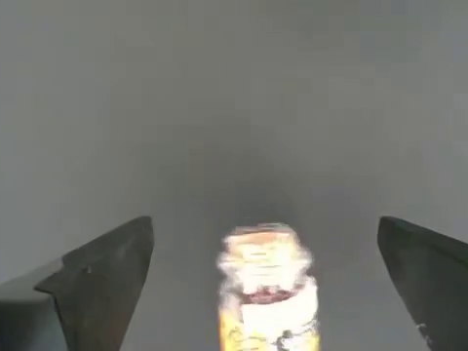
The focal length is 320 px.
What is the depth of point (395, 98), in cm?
14.3
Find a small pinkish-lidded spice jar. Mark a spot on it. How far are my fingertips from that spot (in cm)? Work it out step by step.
Where the fingertips would meet: pixel (266, 230), depth: about 10.9 cm
Small pinkish-lidded spice jar: pixel (266, 284), depth: about 10.7 cm
Ahead = object depth - fingertip depth = 10.7 - 10.9 = -0.2 cm
Right of the fingertips: about 0.0 cm
Down from the fingertips: about 1.8 cm
Distance = sqrt(ahead^2 + right^2 + down^2) = sqrt((-0.2)^2 + 0.0^2 + 1.8^2) = 1.8 cm
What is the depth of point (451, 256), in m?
0.077
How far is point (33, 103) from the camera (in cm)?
15.1
